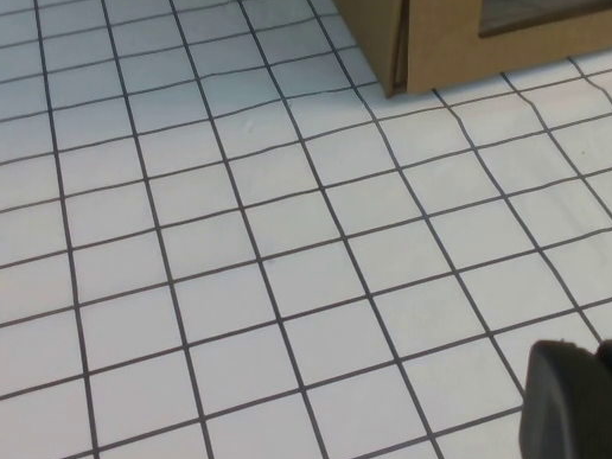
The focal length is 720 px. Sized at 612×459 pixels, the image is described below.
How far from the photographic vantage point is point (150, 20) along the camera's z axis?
0.53m

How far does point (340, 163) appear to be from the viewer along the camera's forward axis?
43.2 cm

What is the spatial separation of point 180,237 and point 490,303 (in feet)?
0.56

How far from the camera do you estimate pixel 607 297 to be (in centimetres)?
36.3

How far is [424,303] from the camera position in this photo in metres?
0.37

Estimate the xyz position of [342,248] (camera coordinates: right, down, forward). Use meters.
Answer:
(0.020, 0.010, 0.391)

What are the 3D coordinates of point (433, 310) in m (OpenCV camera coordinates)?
(0.064, 0.041, 0.363)

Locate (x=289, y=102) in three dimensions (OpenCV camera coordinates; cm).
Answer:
(-1.0, -8.2, 46.9)

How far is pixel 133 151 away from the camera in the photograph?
0.45 m

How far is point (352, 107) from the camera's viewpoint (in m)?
0.46

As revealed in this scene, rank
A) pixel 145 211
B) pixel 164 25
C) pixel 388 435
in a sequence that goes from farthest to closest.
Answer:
pixel 164 25
pixel 145 211
pixel 388 435

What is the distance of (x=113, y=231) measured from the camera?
0.41 meters

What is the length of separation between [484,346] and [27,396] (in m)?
0.22

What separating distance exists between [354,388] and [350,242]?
3.46 inches

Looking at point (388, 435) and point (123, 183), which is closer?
point (388, 435)

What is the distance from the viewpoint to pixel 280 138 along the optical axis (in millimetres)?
448

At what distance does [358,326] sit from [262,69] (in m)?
0.21

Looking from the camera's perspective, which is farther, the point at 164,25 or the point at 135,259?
the point at 164,25

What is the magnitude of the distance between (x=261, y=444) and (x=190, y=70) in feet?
0.90

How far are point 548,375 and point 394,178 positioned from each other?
0.32 m

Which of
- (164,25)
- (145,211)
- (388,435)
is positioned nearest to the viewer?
(388,435)

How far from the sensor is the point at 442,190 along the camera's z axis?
0.41 metres

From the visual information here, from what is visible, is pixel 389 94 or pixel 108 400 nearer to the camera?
pixel 108 400
